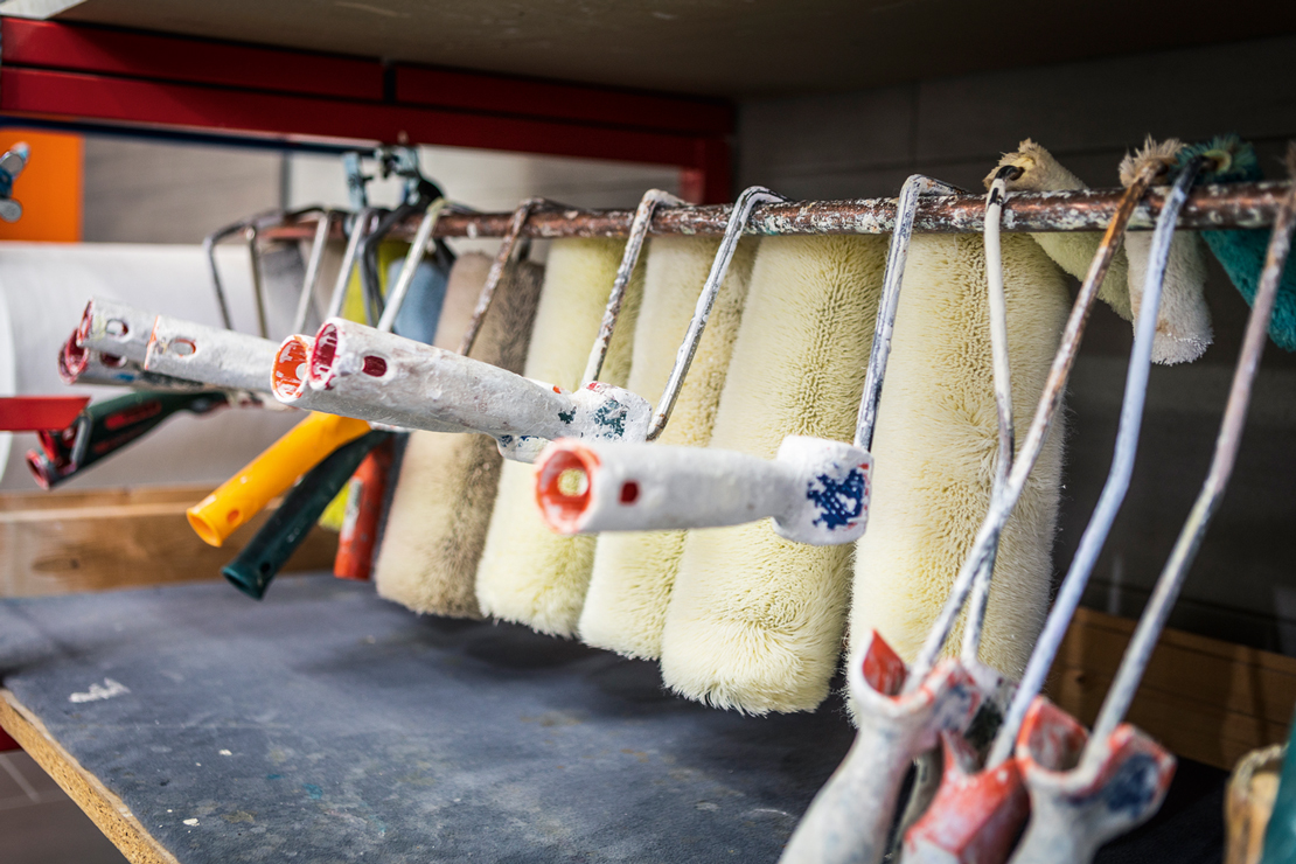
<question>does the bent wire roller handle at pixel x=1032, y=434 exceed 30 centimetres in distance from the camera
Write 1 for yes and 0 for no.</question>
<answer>1</answer>
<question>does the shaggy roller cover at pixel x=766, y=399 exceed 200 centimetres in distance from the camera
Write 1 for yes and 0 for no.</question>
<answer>0</answer>
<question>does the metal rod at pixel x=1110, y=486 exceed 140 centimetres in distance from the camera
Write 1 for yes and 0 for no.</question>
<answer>0</answer>
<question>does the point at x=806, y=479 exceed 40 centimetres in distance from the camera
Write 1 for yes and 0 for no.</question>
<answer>1</answer>
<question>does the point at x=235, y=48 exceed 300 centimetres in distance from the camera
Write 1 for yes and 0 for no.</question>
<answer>0</answer>
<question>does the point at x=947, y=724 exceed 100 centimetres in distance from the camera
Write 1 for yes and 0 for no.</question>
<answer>0</answer>
